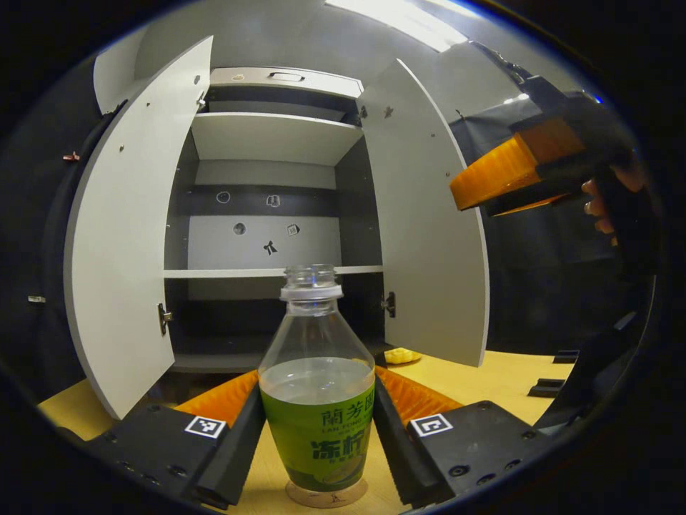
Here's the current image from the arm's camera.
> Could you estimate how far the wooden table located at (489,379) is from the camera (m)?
Around 0.432 metres.
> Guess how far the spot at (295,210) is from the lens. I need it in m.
It's 0.741 metres away.
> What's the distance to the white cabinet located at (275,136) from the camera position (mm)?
Somewhere near 575 millimetres.
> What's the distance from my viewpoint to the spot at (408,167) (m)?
That's 0.422 metres.
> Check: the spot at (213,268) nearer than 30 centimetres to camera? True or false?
False
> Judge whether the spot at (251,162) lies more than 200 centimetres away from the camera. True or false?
False
